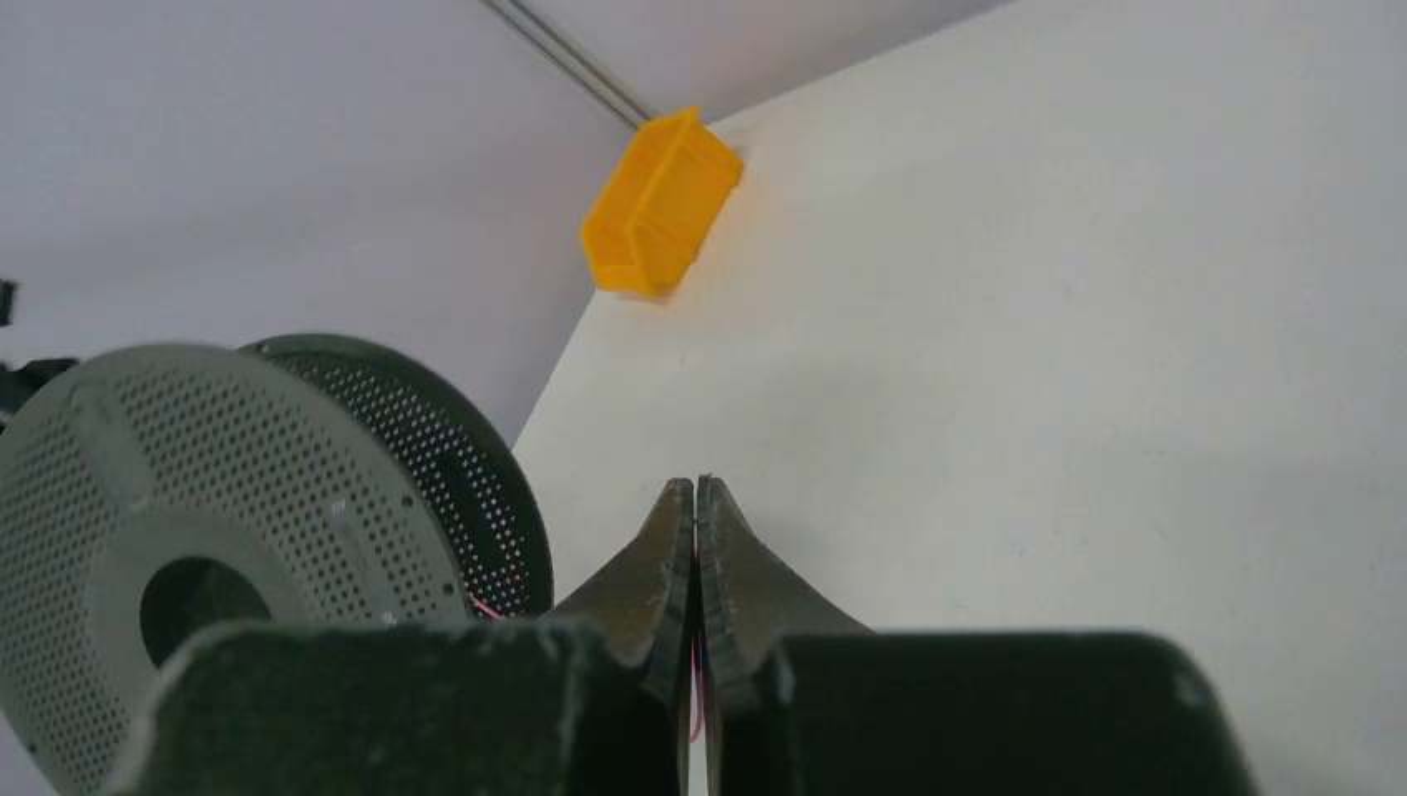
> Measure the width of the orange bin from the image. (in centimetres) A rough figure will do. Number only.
18
